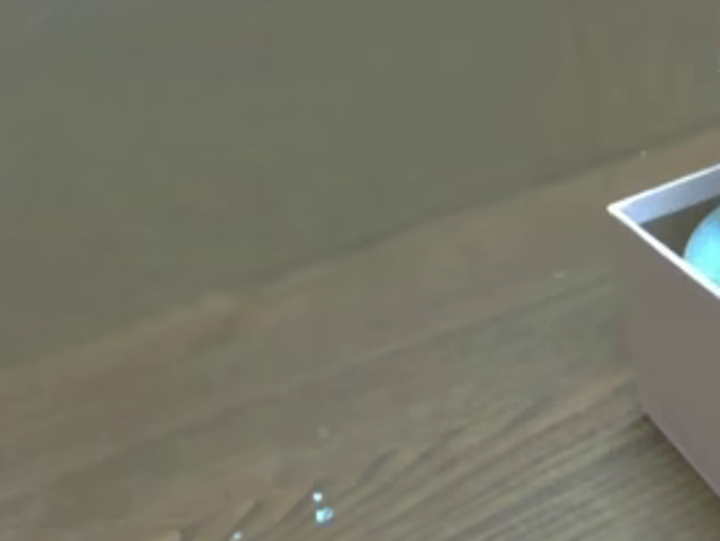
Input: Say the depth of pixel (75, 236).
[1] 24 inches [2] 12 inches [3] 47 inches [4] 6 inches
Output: [1]
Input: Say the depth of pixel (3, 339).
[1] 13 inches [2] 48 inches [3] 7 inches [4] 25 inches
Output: [4]
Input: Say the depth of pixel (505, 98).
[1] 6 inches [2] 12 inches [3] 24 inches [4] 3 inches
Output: [3]
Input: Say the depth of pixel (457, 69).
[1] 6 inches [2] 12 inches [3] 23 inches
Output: [3]
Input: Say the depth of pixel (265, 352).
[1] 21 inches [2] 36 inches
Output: [1]
